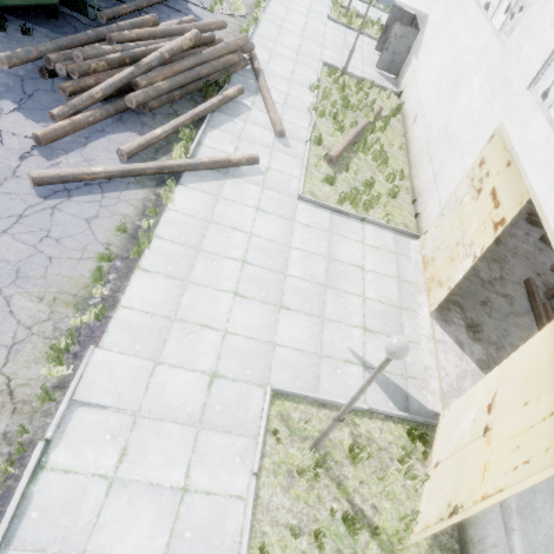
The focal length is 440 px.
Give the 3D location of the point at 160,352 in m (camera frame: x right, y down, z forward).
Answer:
(-2.02, 1.39, 8.32)

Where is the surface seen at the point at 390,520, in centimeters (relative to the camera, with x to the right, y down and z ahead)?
(196, 418, 723)

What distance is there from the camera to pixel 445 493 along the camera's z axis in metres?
6.67

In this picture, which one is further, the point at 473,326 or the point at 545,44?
the point at 473,326

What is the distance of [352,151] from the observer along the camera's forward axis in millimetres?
15209

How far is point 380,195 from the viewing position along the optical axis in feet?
45.5

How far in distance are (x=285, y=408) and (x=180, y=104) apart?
9.97m

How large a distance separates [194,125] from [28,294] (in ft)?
23.4

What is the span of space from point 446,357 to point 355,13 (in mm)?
22884

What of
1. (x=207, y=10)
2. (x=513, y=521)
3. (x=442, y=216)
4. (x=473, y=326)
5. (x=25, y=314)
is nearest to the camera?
(x=513, y=521)

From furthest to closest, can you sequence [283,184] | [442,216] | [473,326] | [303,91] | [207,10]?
[207,10] > [303,91] > [283,184] > [442,216] > [473,326]

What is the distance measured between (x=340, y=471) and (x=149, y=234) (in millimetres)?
6062

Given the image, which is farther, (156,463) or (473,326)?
(473,326)

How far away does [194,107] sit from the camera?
46.2 ft

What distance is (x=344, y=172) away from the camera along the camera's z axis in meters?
14.2

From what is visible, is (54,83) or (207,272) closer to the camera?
(207,272)

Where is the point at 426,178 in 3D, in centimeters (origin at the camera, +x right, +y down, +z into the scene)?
(479, -311, 1362)

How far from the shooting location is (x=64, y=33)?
1465cm

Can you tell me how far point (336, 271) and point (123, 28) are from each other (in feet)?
32.0

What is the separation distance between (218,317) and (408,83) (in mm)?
14998

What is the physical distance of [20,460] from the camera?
6.70 metres

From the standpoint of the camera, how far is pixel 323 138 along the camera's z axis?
597 inches

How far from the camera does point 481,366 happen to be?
998 cm
